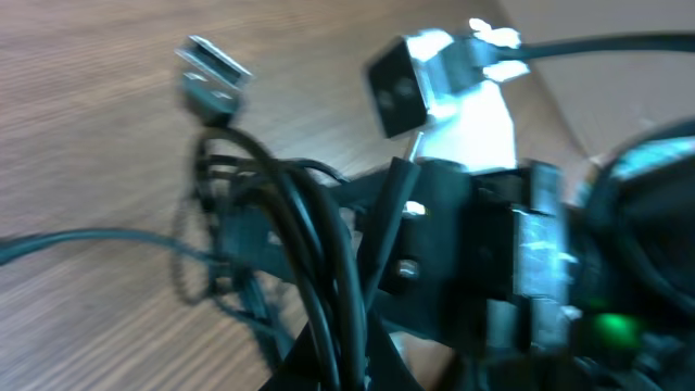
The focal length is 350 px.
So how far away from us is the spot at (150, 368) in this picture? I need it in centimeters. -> It's roughly 21.6 centimeters from the lens.
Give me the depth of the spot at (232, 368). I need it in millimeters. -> Looks like 241 millimeters.
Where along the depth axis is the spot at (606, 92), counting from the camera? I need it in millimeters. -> 614 millimeters, roughly.
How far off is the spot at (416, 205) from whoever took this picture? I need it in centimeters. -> About 12.8 centimeters from the camera.
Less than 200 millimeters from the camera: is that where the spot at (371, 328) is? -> yep
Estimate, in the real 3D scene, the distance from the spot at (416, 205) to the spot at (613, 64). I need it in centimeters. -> 66.3 centimeters or so.
